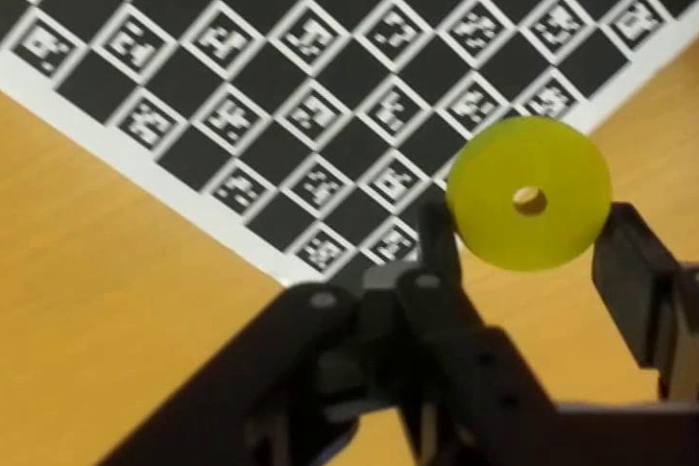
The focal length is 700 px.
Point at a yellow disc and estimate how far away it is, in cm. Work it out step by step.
Pixel: (531, 201)
Edge pixels: (446, 194), (611, 194)
Size in pixels = 611 - 446 = 165 px
Actual size ≈ 3.7 cm
Depth = focal length * actual size / size in pixels = 700 * 3.7 / 165 = 15.7 cm
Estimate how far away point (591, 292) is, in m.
0.31
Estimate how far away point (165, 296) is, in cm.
29.9
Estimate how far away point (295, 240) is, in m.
0.27
